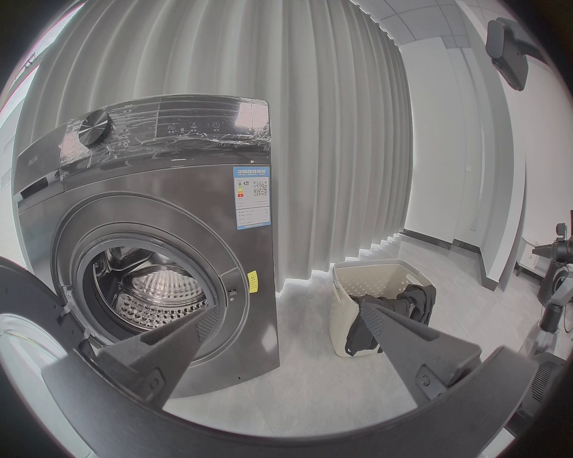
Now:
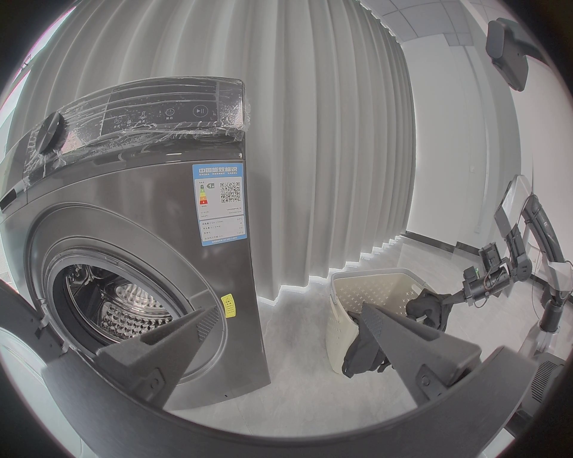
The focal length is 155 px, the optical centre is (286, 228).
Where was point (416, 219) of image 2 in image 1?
[414, 217]
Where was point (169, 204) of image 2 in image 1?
[214, 196]
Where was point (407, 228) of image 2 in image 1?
[405, 226]
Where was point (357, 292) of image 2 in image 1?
[357, 282]
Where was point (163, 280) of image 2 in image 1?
[201, 259]
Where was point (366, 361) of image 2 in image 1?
[366, 337]
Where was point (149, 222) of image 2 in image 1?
[196, 209]
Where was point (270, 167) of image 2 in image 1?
[278, 169]
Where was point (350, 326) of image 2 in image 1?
[352, 305]
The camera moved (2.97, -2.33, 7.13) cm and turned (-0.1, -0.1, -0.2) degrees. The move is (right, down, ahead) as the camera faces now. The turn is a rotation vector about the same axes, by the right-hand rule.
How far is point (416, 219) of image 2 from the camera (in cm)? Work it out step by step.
In image 1: (414, 217)
Lens distortion: too large to triangulate
Depth ≈ 171.6 cm
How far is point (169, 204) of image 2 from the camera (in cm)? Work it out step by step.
In image 1: (214, 196)
Lens distortion: too large to triangulate
Depth ≈ 16.7 cm
